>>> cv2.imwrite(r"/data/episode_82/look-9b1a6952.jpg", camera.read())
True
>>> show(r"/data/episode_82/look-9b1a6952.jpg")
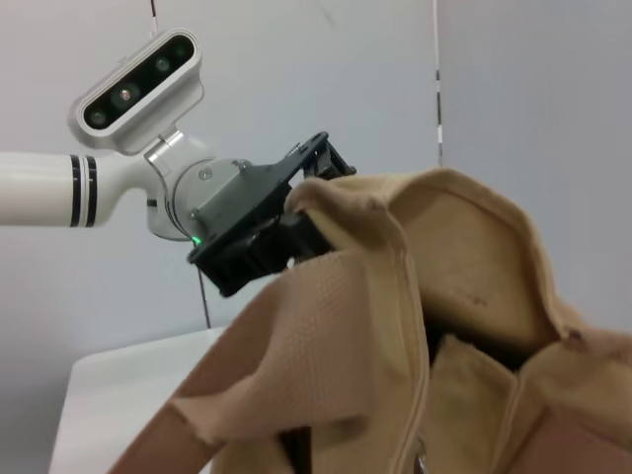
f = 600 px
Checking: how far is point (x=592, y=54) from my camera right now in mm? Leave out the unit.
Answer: 641
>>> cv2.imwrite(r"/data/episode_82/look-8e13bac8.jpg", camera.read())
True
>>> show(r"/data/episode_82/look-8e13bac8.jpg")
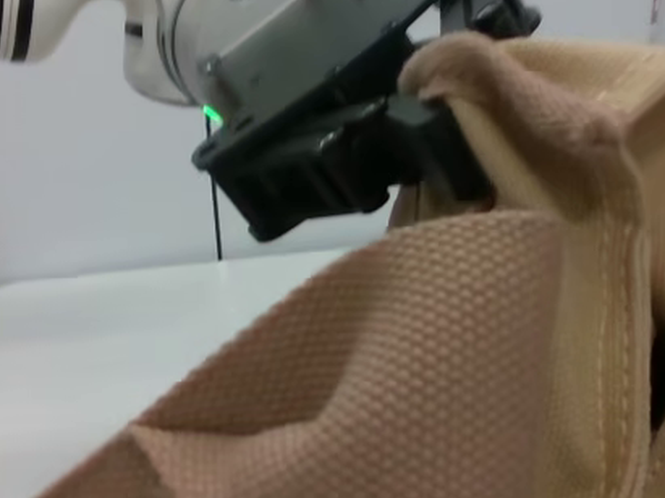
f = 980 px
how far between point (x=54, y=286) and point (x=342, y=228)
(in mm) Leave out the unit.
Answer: 252
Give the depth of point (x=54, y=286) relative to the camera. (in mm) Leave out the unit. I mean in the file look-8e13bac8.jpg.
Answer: 830
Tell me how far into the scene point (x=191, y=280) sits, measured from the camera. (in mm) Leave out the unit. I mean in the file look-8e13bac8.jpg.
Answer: 835
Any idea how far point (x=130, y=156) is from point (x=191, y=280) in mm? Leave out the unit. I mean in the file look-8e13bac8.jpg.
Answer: 114
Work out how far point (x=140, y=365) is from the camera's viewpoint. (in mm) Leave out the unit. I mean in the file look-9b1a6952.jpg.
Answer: 797
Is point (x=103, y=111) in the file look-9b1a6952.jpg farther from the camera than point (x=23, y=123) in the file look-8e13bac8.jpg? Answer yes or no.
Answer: No
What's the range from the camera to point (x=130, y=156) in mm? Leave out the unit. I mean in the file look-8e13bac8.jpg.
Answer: 818
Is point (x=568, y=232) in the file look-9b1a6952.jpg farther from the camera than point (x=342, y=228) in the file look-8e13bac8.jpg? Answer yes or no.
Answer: No
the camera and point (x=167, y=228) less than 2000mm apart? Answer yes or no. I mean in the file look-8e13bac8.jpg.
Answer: Yes
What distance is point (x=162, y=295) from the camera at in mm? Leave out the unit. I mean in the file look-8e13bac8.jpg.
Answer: 810
